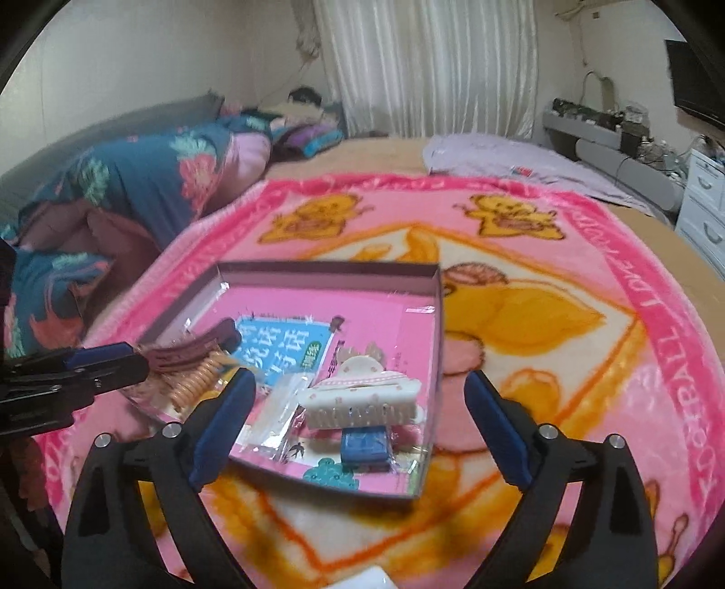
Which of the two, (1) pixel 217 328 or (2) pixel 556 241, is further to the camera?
(2) pixel 556 241

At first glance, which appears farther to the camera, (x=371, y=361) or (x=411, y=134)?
(x=411, y=134)

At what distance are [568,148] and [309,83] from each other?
249.8 centimetres

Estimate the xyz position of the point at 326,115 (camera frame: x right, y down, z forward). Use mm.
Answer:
(-272, -1488, 1912)

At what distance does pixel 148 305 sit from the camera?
36.6 cm

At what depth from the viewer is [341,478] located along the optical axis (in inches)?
6.12

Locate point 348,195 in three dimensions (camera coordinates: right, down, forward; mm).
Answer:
(-24, -230, 595)

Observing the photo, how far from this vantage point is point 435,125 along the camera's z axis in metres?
2.133

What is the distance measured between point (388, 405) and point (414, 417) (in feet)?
0.061

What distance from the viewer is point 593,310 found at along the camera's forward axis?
9.26 inches

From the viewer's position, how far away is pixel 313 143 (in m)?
1.161

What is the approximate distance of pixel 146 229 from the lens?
1.410ft

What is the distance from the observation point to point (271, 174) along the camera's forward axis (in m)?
1.010

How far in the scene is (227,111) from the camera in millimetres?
1529

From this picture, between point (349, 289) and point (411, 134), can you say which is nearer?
point (349, 289)

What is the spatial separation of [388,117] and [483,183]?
7.034ft

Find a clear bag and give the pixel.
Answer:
[277, 412]

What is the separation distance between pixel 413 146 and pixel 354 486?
130.9 centimetres
